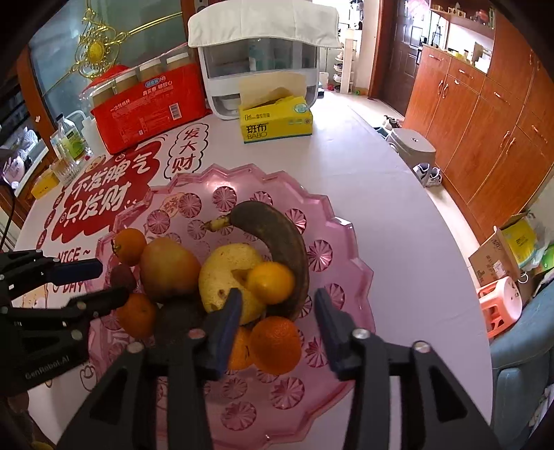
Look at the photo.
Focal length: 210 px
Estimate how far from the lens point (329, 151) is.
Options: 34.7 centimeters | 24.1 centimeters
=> 34.7 centimeters
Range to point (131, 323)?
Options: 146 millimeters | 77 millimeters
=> 146 millimeters
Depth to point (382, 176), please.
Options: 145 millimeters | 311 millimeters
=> 311 millimeters
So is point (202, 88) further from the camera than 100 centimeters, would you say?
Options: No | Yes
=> No
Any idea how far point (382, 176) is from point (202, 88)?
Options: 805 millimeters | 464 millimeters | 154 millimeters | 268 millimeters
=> 464 millimeters
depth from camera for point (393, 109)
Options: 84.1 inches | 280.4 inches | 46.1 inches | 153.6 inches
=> 84.1 inches
